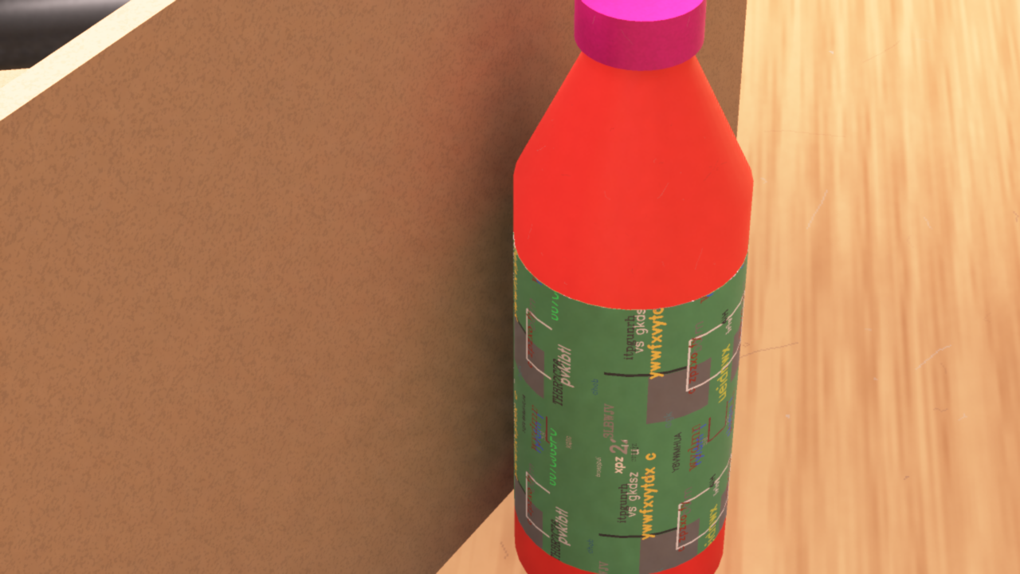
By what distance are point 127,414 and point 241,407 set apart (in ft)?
0.135

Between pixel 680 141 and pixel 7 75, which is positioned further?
pixel 7 75

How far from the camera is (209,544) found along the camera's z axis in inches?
19.12

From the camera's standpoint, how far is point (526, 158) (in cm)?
52.4

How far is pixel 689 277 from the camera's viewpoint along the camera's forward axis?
0.514 metres

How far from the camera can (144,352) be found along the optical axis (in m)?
0.438

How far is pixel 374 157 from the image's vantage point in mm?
490

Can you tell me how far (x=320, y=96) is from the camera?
1.515 ft

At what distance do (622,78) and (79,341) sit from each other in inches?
5.72

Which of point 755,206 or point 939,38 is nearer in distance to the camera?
point 755,206

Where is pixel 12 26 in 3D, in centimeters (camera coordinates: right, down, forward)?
(-13.1, -6.9, 57.6)

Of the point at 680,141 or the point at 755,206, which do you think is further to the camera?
the point at 755,206

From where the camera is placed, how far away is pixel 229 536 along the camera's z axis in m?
0.492

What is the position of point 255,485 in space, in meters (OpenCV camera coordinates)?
(-0.058, 0.045, 0.494)

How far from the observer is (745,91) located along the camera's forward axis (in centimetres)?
77.9

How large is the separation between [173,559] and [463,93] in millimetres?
128

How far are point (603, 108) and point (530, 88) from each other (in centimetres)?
4.7
